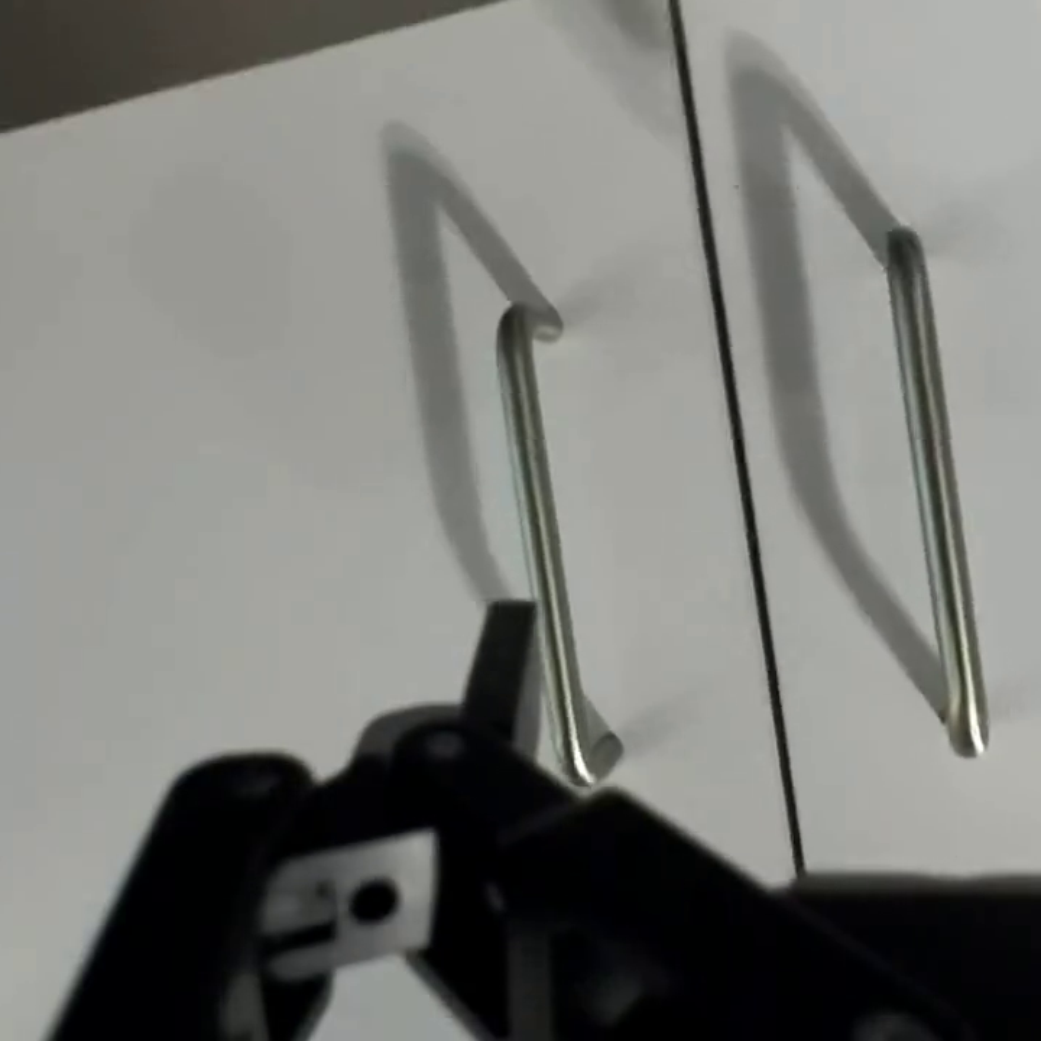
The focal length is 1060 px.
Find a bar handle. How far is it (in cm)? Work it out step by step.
Position in the image: (937, 492)
Edge pixels: (903, 229), (969, 757)
Span in the image = sqrt((969 - 903)^2 + (757 - 229)^2) = 532 px
Actual span: about 11.1 cm
Distance = focal length * actual span / span in the image = 1060 * 11.1 / 532 = 22.1 cm
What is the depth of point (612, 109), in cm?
25.0
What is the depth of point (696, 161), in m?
0.25
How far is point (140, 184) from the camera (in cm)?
26.7
